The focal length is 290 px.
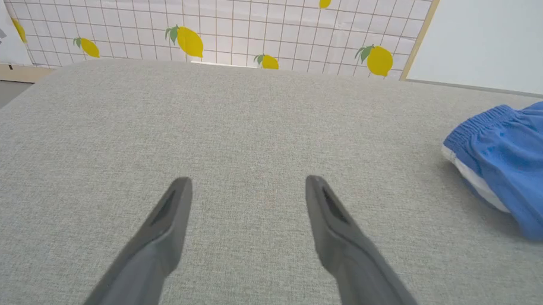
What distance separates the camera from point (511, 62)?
112.0cm

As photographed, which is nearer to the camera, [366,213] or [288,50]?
[366,213]

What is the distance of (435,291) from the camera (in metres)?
0.194

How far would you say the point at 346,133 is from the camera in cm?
30.9

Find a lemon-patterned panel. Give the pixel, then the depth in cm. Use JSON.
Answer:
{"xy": [214, 10], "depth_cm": 82.0}

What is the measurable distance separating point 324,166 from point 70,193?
8.44 inches

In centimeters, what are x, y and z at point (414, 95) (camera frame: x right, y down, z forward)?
(19.1, -7.7, 41.4)

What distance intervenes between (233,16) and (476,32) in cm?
83.0

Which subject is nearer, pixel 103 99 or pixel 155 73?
pixel 103 99

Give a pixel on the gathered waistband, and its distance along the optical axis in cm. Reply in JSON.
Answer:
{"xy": [476, 125], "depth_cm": 25.6}

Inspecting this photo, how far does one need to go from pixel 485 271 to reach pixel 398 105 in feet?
0.714

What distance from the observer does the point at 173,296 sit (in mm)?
168

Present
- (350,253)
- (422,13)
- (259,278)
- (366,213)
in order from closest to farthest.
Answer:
(350,253) < (259,278) < (366,213) < (422,13)

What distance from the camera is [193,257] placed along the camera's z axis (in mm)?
187

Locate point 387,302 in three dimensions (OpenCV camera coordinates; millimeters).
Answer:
(24, 31, 62)

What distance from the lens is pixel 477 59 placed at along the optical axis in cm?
111.0

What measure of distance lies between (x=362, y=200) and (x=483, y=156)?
3.74 inches

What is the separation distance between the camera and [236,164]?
254 mm

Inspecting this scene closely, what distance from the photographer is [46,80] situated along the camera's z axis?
37.0cm
